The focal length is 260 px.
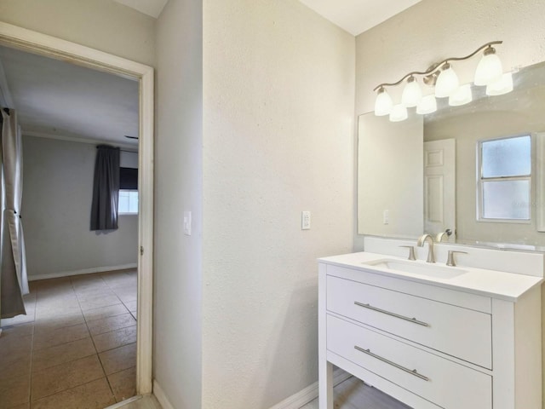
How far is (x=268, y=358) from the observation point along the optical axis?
146 cm

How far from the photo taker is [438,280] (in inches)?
40.6

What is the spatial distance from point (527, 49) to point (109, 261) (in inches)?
246

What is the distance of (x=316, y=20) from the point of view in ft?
5.55

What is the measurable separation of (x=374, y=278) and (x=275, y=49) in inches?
52.6

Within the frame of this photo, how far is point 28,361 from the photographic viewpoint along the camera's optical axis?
2.16m

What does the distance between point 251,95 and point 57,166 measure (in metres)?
4.92

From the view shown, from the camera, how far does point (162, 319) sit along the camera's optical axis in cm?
165

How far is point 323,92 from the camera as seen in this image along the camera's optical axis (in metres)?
1.74

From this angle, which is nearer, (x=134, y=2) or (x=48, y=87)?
(x=134, y=2)

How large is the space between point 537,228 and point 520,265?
7.3 inches

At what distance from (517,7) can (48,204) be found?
613 centimetres

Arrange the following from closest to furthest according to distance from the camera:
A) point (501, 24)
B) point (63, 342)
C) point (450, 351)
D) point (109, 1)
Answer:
point (450, 351), point (501, 24), point (109, 1), point (63, 342)

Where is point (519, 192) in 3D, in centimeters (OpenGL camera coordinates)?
(120, 6, -127)

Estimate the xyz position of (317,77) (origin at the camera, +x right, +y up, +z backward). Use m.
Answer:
(0.29, 0.83, -1.71)

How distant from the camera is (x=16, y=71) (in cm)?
240

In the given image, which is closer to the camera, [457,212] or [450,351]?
[450,351]

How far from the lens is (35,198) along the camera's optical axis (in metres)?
4.43

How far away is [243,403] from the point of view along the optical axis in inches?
52.8

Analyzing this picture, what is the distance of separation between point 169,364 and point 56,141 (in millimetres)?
4939

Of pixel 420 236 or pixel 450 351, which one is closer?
pixel 450 351

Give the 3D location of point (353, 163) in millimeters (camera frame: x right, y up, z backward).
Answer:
(606, 308, -1946)

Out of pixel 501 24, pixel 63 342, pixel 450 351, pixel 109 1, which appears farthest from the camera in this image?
pixel 63 342
